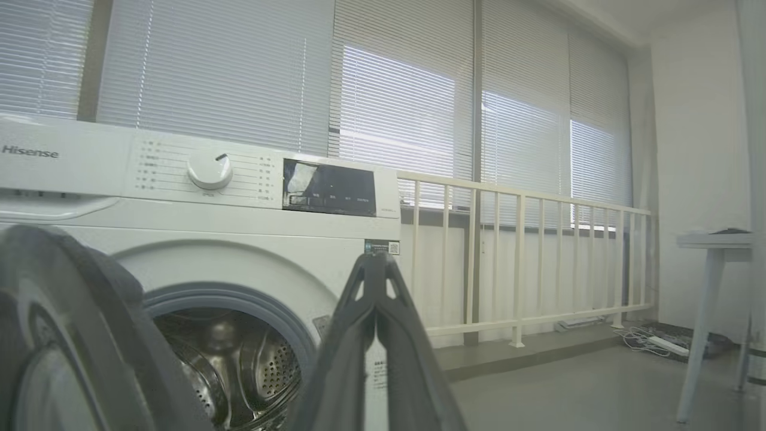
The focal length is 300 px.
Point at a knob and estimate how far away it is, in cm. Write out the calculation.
Position in the image: (211, 169)
Edge pixels: (188, 169), (233, 169)
Size in the image = 233 − 188 = 45 px
Real size ≈ 5.6 cm
Distance = focal length × real size / size in the image = 300 × 5.6 / 45 = 37.3 cm
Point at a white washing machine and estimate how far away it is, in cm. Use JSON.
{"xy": [237, 225], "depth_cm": 39.7}
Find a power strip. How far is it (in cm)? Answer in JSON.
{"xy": [655, 340], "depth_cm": 164.6}
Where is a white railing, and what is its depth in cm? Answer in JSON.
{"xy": [567, 300], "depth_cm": 168.0}
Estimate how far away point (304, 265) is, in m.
0.43
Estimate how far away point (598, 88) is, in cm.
210.2
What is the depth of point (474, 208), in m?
1.48
